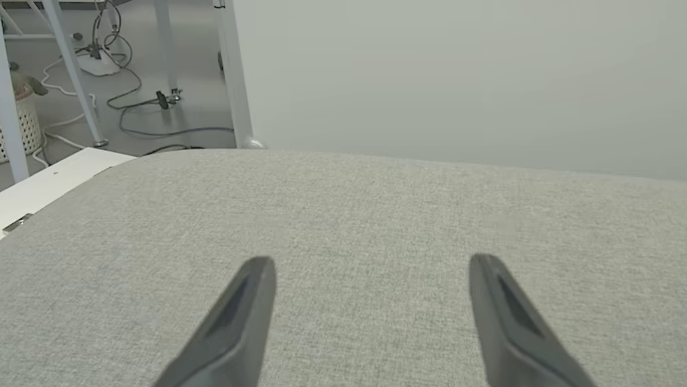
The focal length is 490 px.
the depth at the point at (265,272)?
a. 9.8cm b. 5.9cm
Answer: a
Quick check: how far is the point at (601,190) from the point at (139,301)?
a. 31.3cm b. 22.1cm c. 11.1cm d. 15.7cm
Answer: a
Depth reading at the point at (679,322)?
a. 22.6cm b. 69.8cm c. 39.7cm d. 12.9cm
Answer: a
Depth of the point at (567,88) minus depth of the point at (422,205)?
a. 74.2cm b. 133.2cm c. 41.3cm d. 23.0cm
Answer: d
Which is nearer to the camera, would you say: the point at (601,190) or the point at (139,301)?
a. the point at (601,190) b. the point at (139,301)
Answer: b
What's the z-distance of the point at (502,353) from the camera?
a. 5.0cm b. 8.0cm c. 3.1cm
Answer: b
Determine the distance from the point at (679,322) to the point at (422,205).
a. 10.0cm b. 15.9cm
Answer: b
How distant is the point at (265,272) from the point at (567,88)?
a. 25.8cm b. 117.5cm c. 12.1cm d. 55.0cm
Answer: d
